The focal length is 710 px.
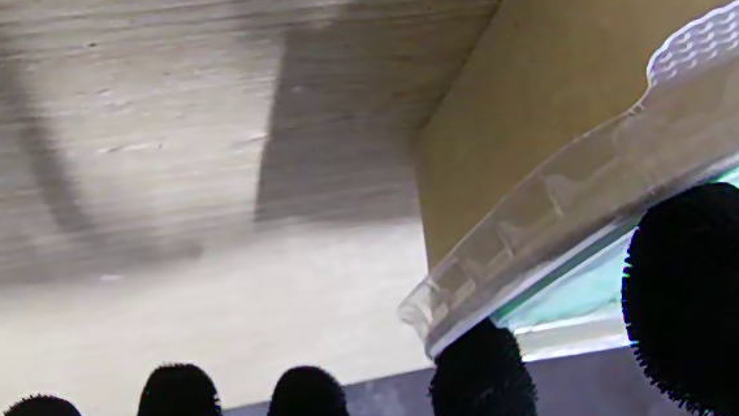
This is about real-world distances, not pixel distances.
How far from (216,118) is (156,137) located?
1.2 centimetres

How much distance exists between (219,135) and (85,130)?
0.02m

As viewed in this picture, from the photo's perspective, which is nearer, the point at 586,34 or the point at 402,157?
the point at 586,34

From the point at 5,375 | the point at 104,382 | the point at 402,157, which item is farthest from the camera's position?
the point at 104,382

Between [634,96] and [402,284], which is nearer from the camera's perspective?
[634,96]

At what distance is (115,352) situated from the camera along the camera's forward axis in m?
0.24

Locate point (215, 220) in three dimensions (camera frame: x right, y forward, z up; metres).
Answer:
(-0.037, 0.166, -0.003)

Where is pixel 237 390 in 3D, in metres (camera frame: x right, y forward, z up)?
(-0.068, 0.354, -0.093)

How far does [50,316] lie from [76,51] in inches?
4.68

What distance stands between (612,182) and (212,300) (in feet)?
0.52

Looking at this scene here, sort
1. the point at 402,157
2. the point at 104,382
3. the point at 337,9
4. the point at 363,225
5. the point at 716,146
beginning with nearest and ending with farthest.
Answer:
the point at 716,146, the point at 337,9, the point at 402,157, the point at 363,225, the point at 104,382

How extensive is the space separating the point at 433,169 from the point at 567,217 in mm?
54

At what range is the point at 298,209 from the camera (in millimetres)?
173

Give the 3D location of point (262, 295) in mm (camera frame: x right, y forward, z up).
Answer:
(-35, 226, -28)

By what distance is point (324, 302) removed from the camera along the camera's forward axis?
0.25 metres

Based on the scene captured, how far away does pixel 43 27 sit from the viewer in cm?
9.7

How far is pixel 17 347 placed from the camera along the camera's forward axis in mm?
213

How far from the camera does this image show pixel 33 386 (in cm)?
25.6

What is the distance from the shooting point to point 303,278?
0.729 feet

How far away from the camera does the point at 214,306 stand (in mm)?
225

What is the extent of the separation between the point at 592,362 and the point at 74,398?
294 millimetres

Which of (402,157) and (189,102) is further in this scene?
(402,157)

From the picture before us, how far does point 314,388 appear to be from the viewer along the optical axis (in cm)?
14.6
